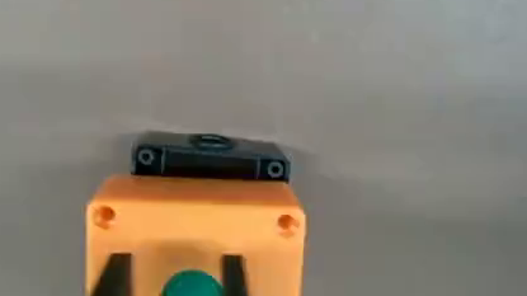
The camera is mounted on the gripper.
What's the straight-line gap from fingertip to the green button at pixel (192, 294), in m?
Approx. 0.018m
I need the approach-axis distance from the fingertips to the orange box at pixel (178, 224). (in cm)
Approx. 1.6cm
